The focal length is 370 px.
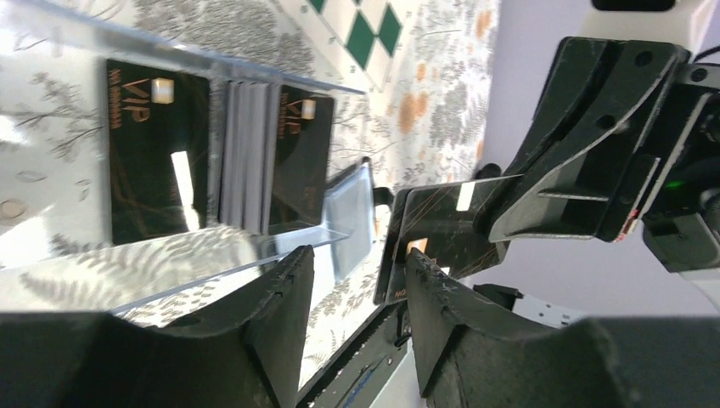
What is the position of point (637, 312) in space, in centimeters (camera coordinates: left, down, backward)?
(-56.4, 21.3, -73.9)

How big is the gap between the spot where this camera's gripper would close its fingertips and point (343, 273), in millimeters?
206

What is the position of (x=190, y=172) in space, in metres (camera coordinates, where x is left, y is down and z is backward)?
(0.094, -0.020, -0.200)

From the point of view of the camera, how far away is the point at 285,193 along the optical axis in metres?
0.216

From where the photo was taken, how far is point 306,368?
1.159 ft

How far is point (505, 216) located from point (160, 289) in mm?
189

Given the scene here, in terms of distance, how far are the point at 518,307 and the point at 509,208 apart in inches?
15.82

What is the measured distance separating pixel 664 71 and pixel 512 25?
0.598m

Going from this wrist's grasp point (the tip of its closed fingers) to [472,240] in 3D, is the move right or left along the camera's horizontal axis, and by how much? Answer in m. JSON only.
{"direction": "right", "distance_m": 0.055}

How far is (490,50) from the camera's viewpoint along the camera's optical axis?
0.668m

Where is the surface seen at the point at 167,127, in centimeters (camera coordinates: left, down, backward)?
(9.8, -4.0, -18.3)

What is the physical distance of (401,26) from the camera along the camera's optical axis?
369mm

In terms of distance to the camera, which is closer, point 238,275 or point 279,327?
point 279,327

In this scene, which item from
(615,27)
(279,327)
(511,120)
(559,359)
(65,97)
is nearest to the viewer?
(559,359)

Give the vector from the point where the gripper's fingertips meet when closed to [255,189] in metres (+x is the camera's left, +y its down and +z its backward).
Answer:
(0.058, -0.029, -0.057)

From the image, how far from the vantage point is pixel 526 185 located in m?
0.174

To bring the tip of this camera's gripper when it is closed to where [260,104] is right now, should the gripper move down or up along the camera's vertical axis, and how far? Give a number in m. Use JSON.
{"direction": "up", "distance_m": 0.075}

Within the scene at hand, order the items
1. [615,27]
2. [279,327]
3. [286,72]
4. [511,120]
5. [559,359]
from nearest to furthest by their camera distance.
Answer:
[559,359], [279,327], [615,27], [286,72], [511,120]

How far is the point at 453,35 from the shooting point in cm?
49.4

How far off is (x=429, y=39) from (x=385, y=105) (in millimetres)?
124

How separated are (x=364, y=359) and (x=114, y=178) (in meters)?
0.382

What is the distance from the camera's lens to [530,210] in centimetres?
18.2

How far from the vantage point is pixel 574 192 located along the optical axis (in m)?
0.189

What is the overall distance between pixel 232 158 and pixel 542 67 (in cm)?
66.3

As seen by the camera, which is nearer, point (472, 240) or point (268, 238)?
point (472, 240)

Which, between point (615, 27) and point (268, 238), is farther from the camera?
point (268, 238)

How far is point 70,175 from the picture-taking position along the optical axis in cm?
15.6
